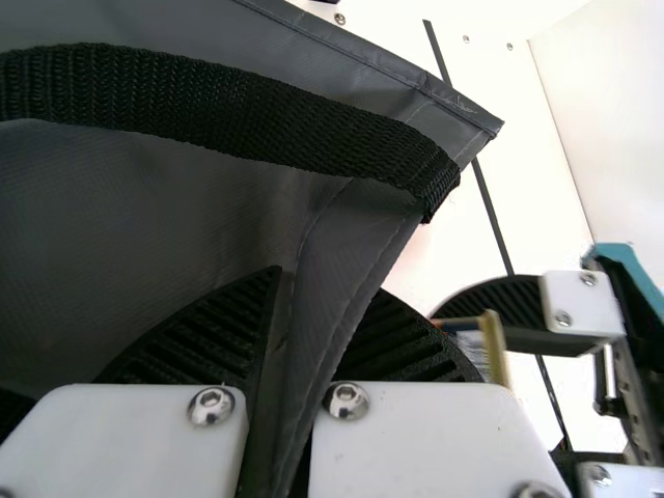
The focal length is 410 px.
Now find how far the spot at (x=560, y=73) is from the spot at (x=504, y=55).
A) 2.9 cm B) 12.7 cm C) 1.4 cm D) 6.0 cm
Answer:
B) 12.7 cm
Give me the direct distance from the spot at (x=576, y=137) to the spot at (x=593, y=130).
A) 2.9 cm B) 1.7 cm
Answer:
A) 2.9 cm
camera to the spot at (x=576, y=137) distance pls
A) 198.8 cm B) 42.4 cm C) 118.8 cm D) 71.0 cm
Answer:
D) 71.0 cm
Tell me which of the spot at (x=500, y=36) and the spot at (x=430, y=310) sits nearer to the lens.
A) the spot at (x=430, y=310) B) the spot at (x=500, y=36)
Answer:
A) the spot at (x=430, y=310)
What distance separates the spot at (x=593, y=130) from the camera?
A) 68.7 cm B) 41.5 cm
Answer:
A) 68.7 cm
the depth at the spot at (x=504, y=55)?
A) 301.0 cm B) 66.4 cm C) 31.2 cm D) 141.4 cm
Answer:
B) 66.4 cm
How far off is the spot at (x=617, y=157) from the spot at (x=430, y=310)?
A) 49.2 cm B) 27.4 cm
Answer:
A) 49.2 cm
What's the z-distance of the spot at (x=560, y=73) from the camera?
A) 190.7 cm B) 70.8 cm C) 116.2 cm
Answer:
B) 70.8 cm
